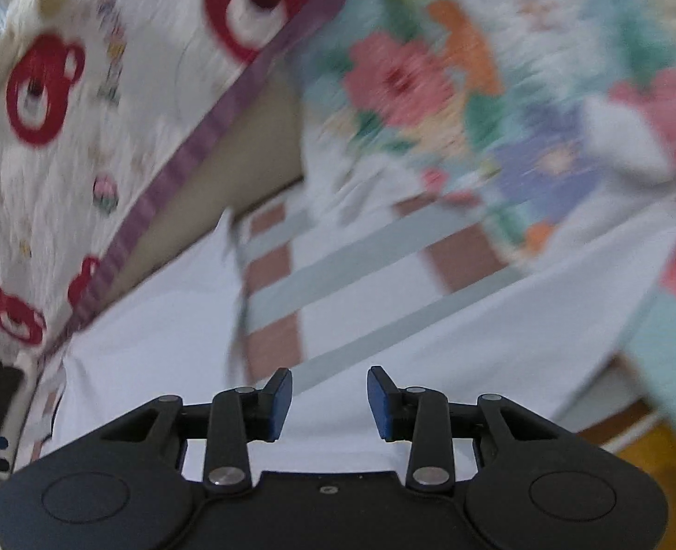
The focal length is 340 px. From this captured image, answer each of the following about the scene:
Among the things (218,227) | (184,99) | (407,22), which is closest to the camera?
(407,22)

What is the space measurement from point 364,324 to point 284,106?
0.39m

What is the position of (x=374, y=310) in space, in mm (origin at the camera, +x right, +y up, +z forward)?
(33, -32, 310)

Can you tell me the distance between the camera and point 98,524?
0.03 metres

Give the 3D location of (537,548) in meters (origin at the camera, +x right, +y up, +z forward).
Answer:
(0.031, -0.040, 0.033)

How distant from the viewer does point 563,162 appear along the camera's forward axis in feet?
0.84

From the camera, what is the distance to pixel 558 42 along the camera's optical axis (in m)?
0.21

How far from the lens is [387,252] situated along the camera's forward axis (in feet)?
1.17

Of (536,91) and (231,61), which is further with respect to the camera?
(231,61)

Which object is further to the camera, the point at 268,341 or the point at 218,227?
the point at 218,227

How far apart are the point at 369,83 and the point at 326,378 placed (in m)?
0.42

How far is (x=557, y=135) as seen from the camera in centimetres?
26.7

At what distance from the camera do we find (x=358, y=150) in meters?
0.51

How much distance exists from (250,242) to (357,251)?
202 millimetres

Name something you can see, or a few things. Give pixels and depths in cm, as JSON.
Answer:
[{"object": "floral quilt", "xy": [470, 91], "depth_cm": 35.9}, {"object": "sheet", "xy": [354, 273], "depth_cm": 35.8}]

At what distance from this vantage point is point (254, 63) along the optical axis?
42.7 centimetres

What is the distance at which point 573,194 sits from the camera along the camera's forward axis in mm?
237

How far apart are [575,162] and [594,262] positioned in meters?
0.11
